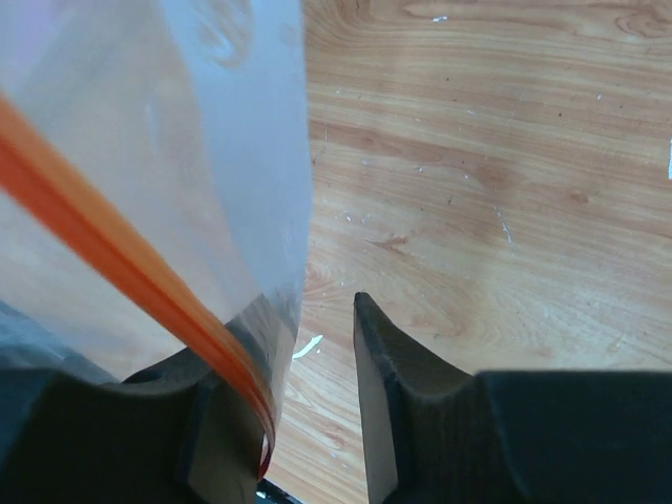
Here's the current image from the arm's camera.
Prompt: how far is it pixel (x=342, y=354) to pixel (x=320, y=408)
A) 21 mm
B) 45 mm
Response: B)

Prompt: How far from pixel (x=412, y=100) is pixel (x=302, y=300)?
A) 252 mm
B) 99 mm
C) 158 mm
D) 402 mm
Response: C)

Prompt: Tell me how far into the scene pixel (x=500, y=266) sits, measured from the camera.
A) 1049 mm
B) 244 mm
C) 506 mm
Response: B)

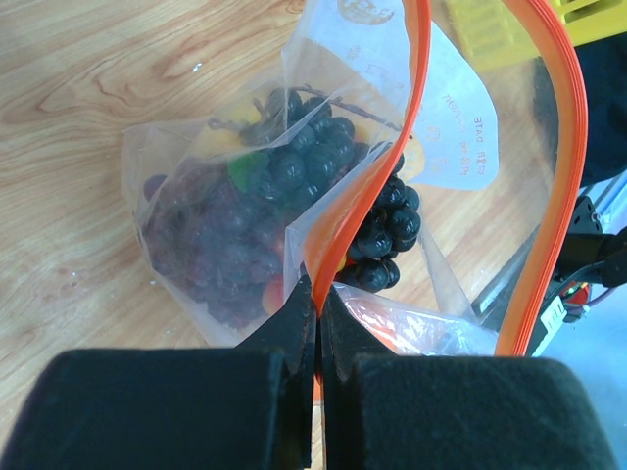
Prompt: how far is it pixel (x=154, y=84) to pixel (x=52, y=101)
A) 136 mm
B) 67 mm
Response: B)

Prompt: How far from pixel (x=108, y=103) is pixel (x=4, y=175)?
A) 80 mm
B) 115 mm
Response: A)

Prompt: Tell me how far into the scene pixel (x=108, y=103) sits, measured from the camera.
A) 141 mm
B) 267 mm
Response: B)

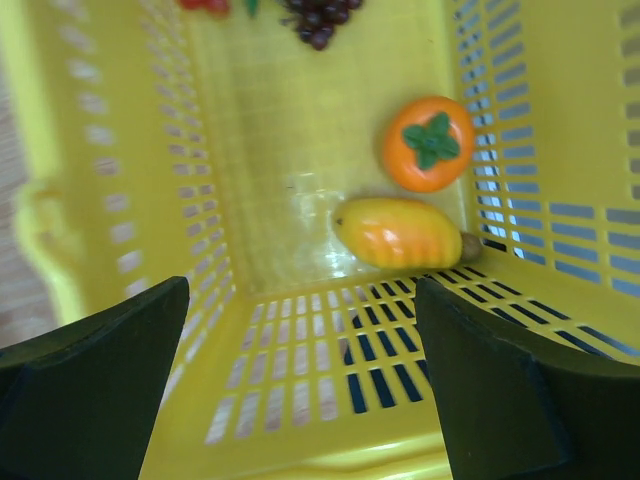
Prompt: how far is it pixel (x=189, y=57) to pixel (x=122, y=465)
A) 355 mm
B) 543 mm
Response: A)

Prompt: How far from pixel (x=212, y=31) is pixel (x=159, y=390)?
A) 753 mm
B) 353 mm
Response: B)

Prompt: Tell me how far into the scene pixel (x=159, y=390) sits, measured from the camera.
A) 124 mm
B) 61 mm
Response: A)

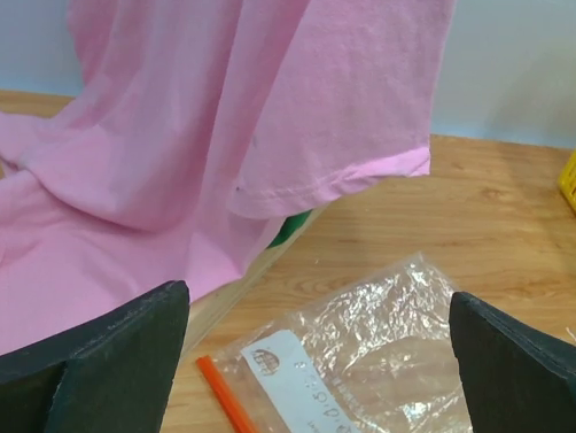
Prompt: how far is it pixel (x=528, y=236) to pixel (x=573, y=384)
A) 627 mm
B) 963 mm
C) 1479 mm
Response: A)

Prompt: How far from pixel (x=205, y=270) is pixel (x=298, y=386)?
A) 131 mm
B) 66 mm
Response: A)

Prompt: Tell me how far into the scene pixel (x=205, y=270) sits, measured from the camera.
A) 925 mm
B) 1440 mm
C) 381 mm
D) 594 mm
Response: C)

